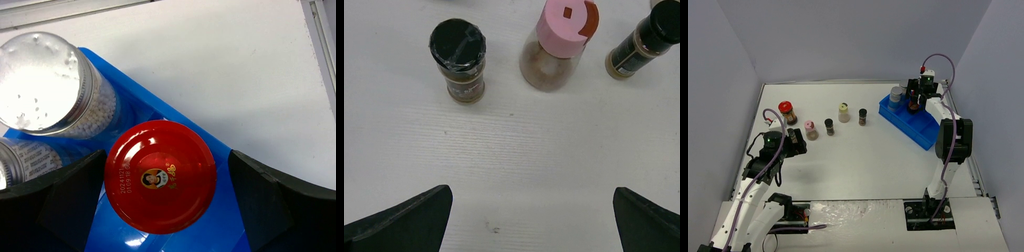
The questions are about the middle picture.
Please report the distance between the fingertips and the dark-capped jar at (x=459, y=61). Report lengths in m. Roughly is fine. 0.12
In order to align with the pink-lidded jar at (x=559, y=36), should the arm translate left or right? right
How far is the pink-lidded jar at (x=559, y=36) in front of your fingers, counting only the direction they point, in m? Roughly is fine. 0.13
